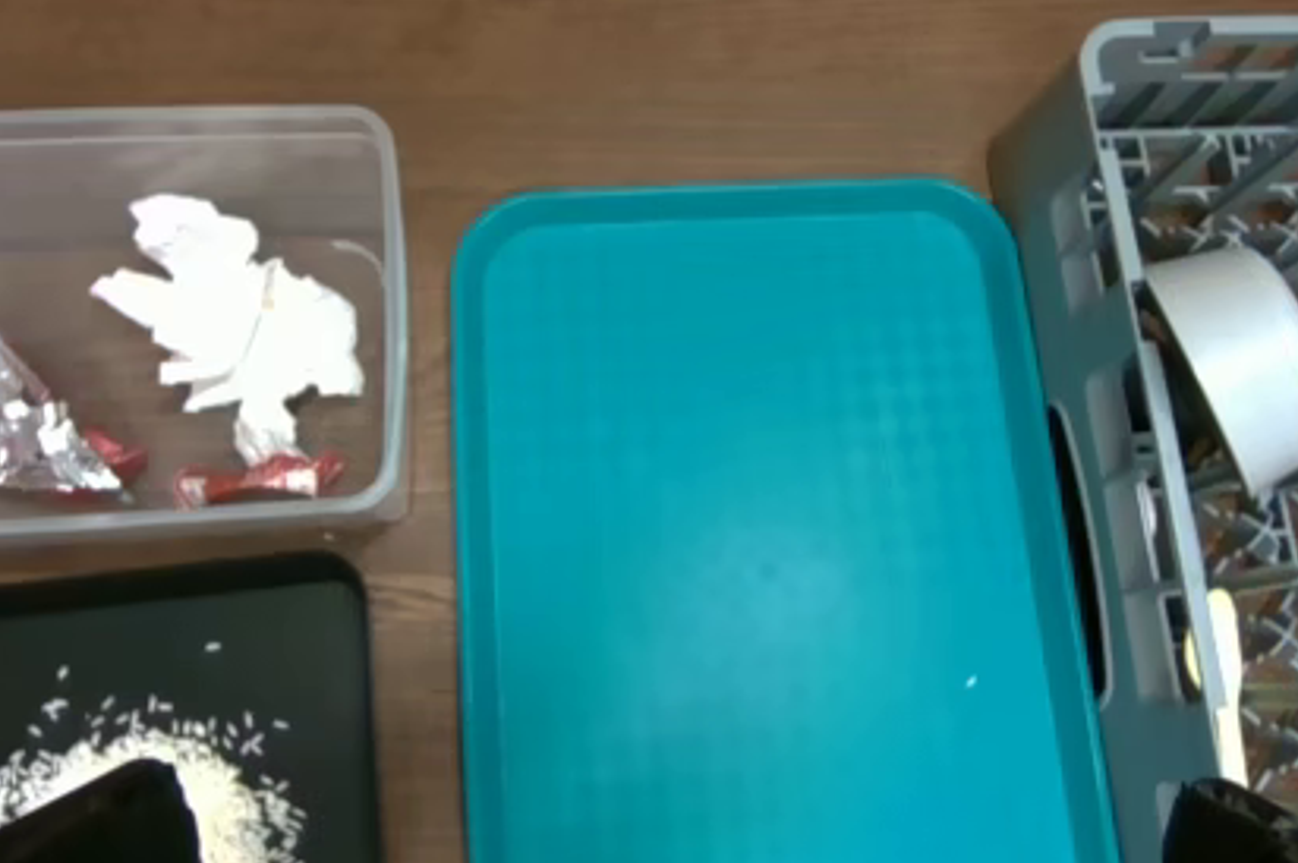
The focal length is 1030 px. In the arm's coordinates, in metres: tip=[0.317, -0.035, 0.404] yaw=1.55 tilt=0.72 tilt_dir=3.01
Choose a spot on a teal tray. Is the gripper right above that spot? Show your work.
Teal tray: pixel (786, 763)
Where the gripper would land: (590, 741)
Gap right in the picture ≈ 0.093 m
Gap up in the picture ≈ -0.010 m
Picture right, in the arm's axes = (cos(yaw), sin(yaw)) = (cos(1.55), sin(1.55)) = (0.021, 1.000)
Picture up, in the arm's axes = (-sin(yaw), cos(yaw)) = (-1.000, 0.021)
Move = gap right × picture right + gap up × picture up = 0.093 × (0.021, 1.000) + (-0.010) × (-1.000, 0.021) = (0.012, 0.093) m
Goal = tip + move = (0.317, -0.035) + (0.012, 0.093) = (0.329, 0.058) m
Length of the move = √(0.012² + 0.093²) = 0.094 m
Lined up (within 0.02 m)? 0.094 ≥ 0.02, so no
